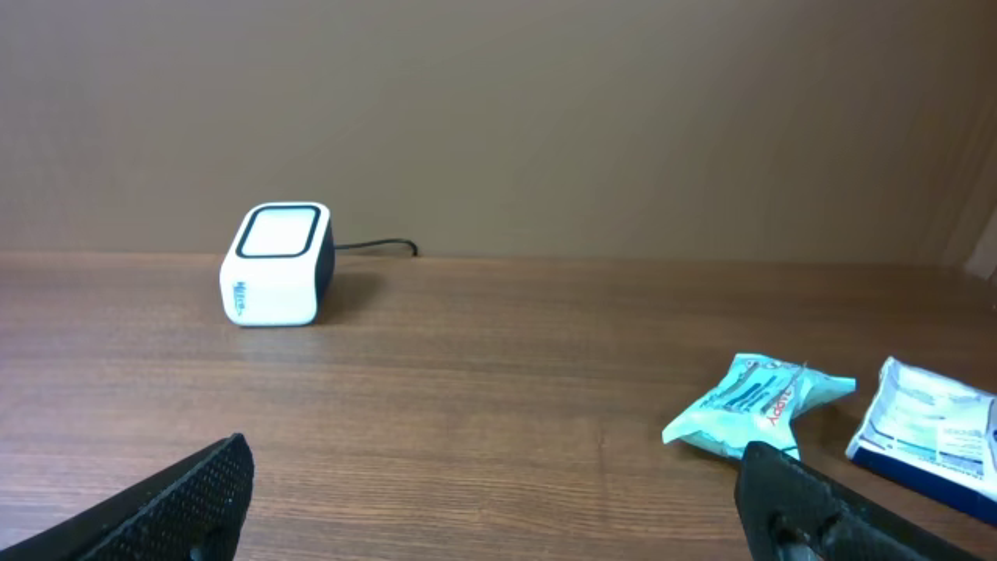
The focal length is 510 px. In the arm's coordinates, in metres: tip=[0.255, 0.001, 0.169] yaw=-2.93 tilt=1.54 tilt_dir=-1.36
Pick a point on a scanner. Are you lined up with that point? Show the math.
Scanner: pixel (279, 264)
Going straight down, the gripper lands: below the image
Offset right in the image ~ -0.204 m
Offset up in the image ~ 0.363 m
Image right, in the arm's axes = (cos(yaw), sin(yaw)) = (cos(-2.93), sin(-2.93)) = (-0.978, -0.210)
Image up, in the arm's axes = (-sin(yaw), cos(yaw)) = (0.210, -0.978)
Move = offset right * image right + offset up * image up = -0.204 * (-0.978, -0.210) + 0.363 * (0.210, -0.978) = (0.276, -0.312) m
New position = tip + move = (0.255, 0.001) + (0.276, -0.312) = (0.531, -0.311) m
Distance to move = sqrt(0.276**2 + (-0.312)**2) = 0.417 m
Lined up (within 0.02 m)? 0.417 >= 0.02, so no
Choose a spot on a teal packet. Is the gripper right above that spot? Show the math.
Teal packet: pixel (760, 401)
Going straight down, the gripper lands: below the image
Offset right in the image ~ 0.181 m
Offset up in the image ~ 0.201 m
Image right, in the arm's axes = (cos(yaw), sin(yaw)) = (cos(-2.93), sin(-2.93)) = (-0.978, -0.210)
Image up, in the arm's axes = (-sin(yaw), cos(yaw)) = (0.210, -0.978)
Move = offset right * image right + offset up * image up = 0.181 * (-0.978, -0.210) + 0.201 * (0.210, -0.978) = (-0.135, -0.235) m
New position = tip + move = (0.255, 0.001) + (-0.135, -0.235) = (0.120, -0.234) m
Distance to move = sqrt((-0.135)**2 + (-0.235)**2) = 0.271 m
Lined up (within 0.02 m)? 0.271 >= 0.02, so no
